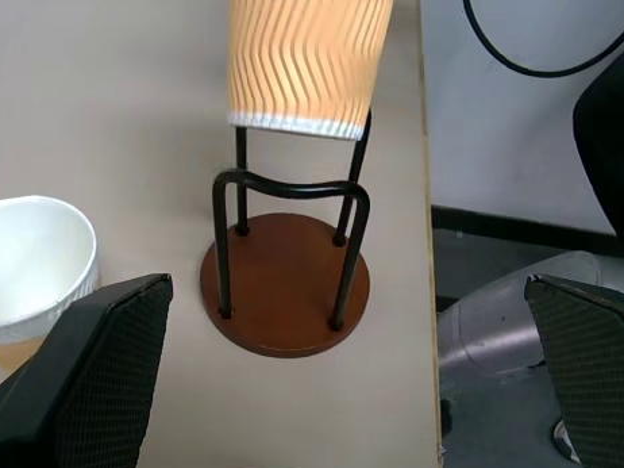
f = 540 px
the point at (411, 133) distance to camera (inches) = 17
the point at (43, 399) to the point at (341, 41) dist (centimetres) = 17
